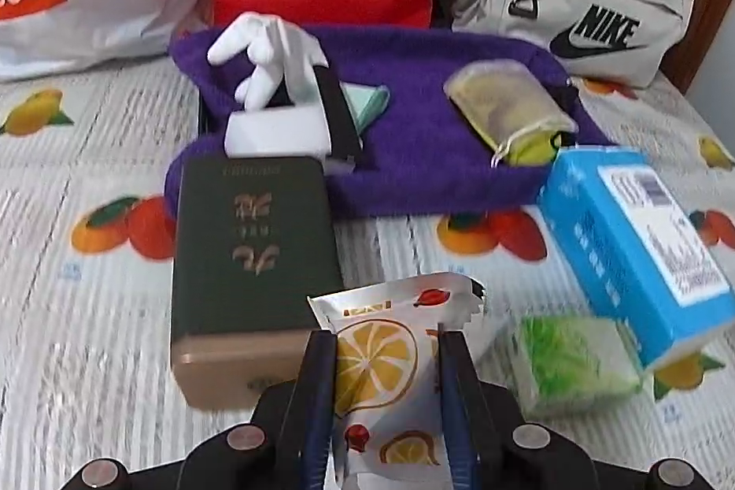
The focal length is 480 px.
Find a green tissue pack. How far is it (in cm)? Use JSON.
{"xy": [574, 365], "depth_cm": 24.8}
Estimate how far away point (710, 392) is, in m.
0.27
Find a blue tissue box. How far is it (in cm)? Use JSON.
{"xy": [638, 250], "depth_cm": 27.2}
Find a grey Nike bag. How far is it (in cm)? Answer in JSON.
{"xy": [566, 13], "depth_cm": 47.1}
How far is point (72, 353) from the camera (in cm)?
22.0
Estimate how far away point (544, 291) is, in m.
0.31
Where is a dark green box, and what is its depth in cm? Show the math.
Position in the image: (253, 273)
Edge pixels: (172, 276), (343, 284)
Span in pixels = √((343 - 172)² + (284 - 276)²) = 171 px
Physical span ≈ 7.7 cm
Distance from the camera = focal length · physical span / span in pixels = 480 · 7.7 / 171 = 21.6 cm
